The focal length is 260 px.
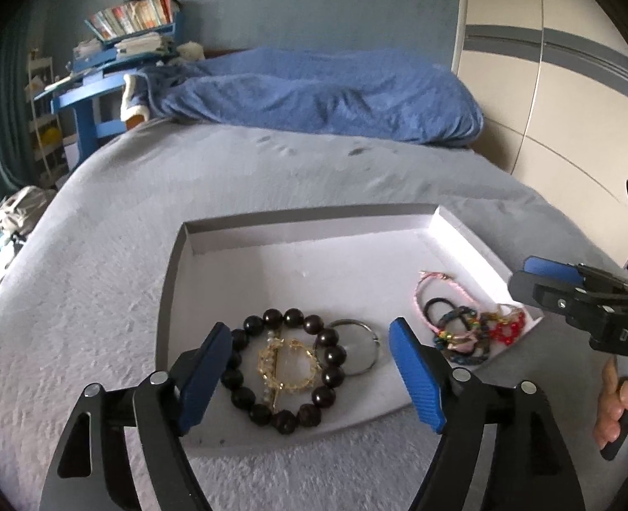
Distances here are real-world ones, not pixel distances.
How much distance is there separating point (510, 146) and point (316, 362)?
1676 millimetres

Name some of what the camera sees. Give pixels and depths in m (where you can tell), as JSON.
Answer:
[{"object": "grey bed", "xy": [102, 296], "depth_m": 0.172}, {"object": "silver ring", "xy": [355, 346]}, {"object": "dark bead bracelet", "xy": [286, 363]}, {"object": "white tray", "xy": [311, 237], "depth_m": 0.260}]

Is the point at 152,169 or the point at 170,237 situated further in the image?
the point at 152,169

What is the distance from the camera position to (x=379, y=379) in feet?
0.499

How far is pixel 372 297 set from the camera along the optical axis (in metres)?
0.211

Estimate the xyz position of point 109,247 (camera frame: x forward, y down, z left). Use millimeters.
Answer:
(221, -9, 229)

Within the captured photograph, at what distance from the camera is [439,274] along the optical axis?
236 millimetres

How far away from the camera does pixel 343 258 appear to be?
0.245 metres

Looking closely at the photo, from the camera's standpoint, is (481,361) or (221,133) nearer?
(481,361)

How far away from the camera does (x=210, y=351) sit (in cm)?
8.8

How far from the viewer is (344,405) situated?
0.450 feet

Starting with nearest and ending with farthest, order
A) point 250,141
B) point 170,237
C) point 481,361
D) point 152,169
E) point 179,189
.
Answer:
point 481,361 → point 170,237 → point 179,189 → point 152,169 → point 250,141

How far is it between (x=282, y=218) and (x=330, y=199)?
0.134m

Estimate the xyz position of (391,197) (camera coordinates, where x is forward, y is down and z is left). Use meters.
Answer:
(0.388, -0.093, -0.122)

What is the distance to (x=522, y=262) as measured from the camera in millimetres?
284

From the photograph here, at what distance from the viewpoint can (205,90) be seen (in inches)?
27.14

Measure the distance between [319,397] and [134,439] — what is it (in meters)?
0.120

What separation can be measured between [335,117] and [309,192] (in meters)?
0.576
